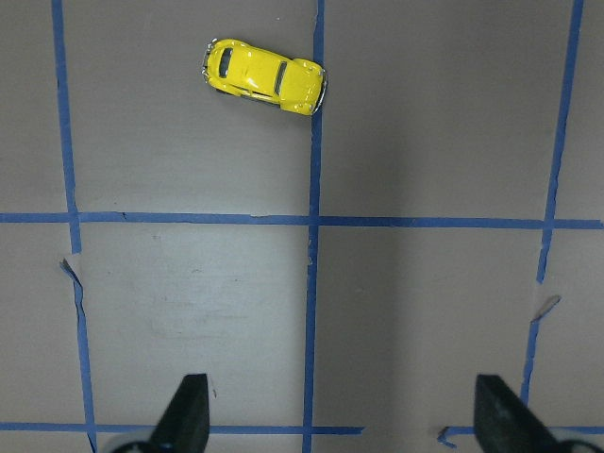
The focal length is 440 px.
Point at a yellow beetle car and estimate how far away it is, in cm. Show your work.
Position in the image: (242, 70)
Endpoints: (204, 59), (323, 93)
Apparent size = √((323 − 204)² + (93 − 59)²) = 124 px
Actual size ≈ 11.5 cm
Depth = focal length × actual size / apparent size = 440 × 11.5 / 124 = 40.8 cm
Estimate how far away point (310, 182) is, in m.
0.44
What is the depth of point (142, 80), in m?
0.42
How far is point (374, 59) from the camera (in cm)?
41.6
